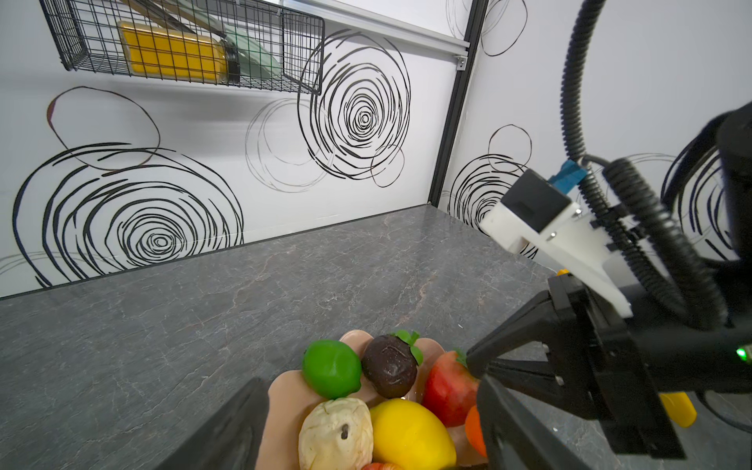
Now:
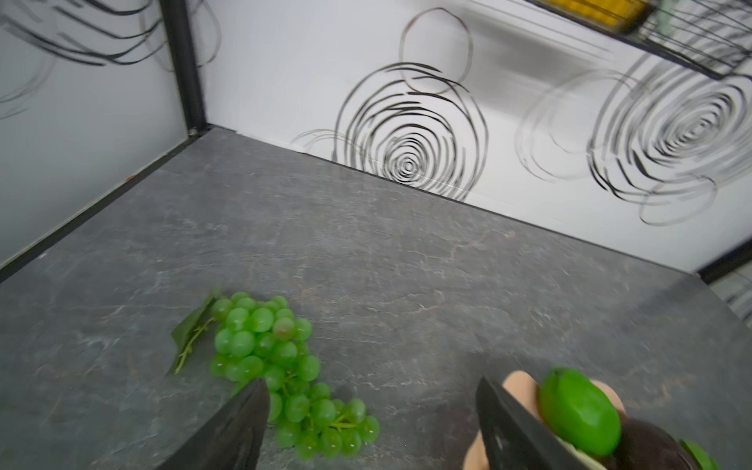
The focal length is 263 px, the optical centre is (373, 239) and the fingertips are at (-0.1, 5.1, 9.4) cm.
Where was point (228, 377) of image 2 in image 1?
out of view
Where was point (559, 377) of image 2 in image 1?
[305, 357]
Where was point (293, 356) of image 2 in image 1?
out of view
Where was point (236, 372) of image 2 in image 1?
out of view
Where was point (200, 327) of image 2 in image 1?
out of view
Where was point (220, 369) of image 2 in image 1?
out of view
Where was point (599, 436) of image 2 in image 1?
[341, 378]
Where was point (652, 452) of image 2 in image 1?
[377, 358]
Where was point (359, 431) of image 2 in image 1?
out of view
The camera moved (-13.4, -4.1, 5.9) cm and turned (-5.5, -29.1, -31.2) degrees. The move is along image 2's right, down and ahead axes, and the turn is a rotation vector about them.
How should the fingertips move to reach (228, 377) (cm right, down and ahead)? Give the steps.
Match in image 1: out of view, so can't triangulate
Estimated depth: about 20.4 cm
Right of the camera: about -11.3 cm
Down from the camera: about 10.0 cm
Offset = (right, down, depth) - fingertips = (-11.3, 10.0, 20.4) - (-0.1, 5.1, 9.4) = (-11.2, 4.9, 11.0) cm
Between the fingers? no
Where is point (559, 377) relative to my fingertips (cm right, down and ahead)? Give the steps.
Match in image 1: (305, 357)
Lens distortion: small
Corrected for the turn = (305, 357) rotated by (5.5, 29.1, 31.2) degrees = (394, 310)
Shift in x = 394 - 559 = -165 px
Pixels from centre = 394 - 373 = 21 px
Depth = (focal length * move right - pixels from centre * move ahead) / shift = (263 * (-13.4) - 21 * 5.9) / (-165) = (-3524.2 - 123.9) / (-165) = -3648.1 / (-165) = 22.1 cm
Right of the camera: about 15.7 cm
Down from the camera: about 10.9 cm
Offset = (right, down, depth) - fingertips = (15.7, 10.9, 22.1) - (-0.1, 5.1, 9.4) = (15.8, 5.8, 12.7) cm
Between the fingers? no
